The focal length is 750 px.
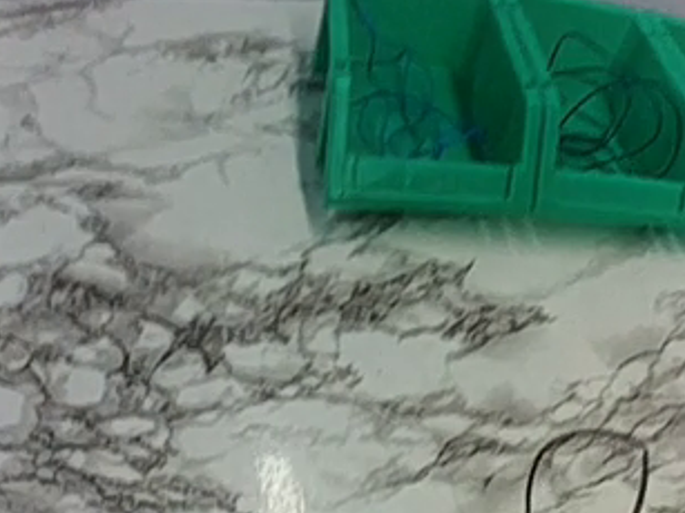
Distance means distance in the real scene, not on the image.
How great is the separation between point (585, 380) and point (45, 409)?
0.28 meters

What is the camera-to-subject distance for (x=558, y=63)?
54.7cm

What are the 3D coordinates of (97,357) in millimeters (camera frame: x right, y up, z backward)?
(-121, -49, -356)

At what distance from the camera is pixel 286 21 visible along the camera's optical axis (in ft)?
1.84

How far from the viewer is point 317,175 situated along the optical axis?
458mm

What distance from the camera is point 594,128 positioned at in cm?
53.4

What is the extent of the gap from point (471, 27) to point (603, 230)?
0.17 m

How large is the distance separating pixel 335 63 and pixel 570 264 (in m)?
0.18

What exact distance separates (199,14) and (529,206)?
0.30m

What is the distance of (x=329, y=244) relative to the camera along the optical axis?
424 mm

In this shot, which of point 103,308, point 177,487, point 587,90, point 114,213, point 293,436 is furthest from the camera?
point 587,90

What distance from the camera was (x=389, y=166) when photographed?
16.13 inches

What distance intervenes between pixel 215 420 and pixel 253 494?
0.04 metres

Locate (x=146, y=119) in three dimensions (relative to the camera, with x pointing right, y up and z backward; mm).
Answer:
(-127, 86, -467)

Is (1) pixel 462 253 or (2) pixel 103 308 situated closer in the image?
(2) pixel 103 308

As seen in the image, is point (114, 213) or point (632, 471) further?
point (114, 213)

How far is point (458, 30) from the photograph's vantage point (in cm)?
51.9

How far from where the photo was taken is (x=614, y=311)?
1.395ft

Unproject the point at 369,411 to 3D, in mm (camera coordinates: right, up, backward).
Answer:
(12, -75, -360)

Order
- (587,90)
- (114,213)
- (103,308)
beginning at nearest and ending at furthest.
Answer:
(103,308) → (114,213) → (587,90)

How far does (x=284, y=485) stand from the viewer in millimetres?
329

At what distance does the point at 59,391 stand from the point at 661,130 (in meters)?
0.40

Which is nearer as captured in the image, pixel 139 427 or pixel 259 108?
pixel 139 427
